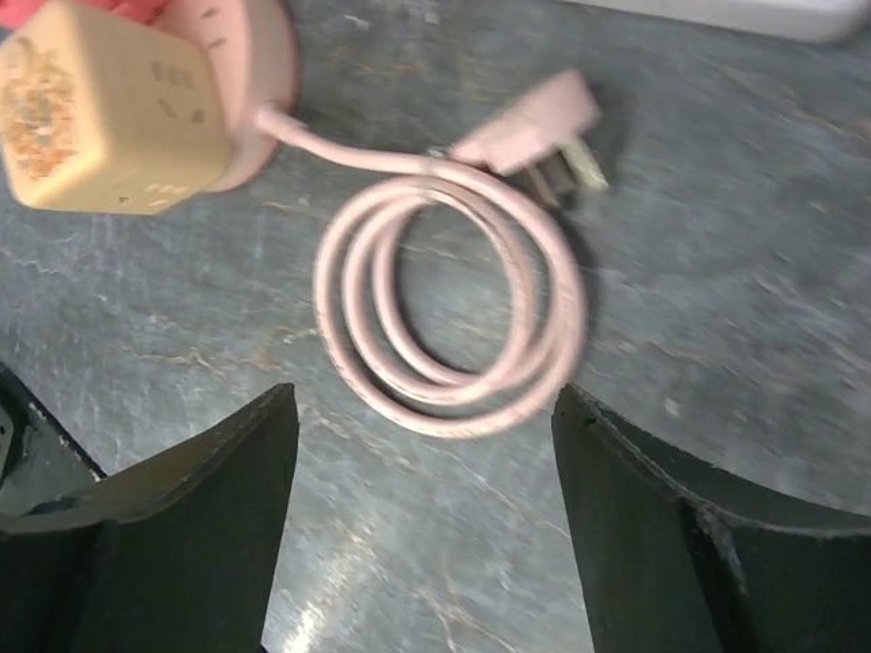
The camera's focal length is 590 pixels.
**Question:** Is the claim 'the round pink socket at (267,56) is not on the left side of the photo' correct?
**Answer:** no

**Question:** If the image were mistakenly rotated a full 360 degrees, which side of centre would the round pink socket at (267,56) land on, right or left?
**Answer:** left

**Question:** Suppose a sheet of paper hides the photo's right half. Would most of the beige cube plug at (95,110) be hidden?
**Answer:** no

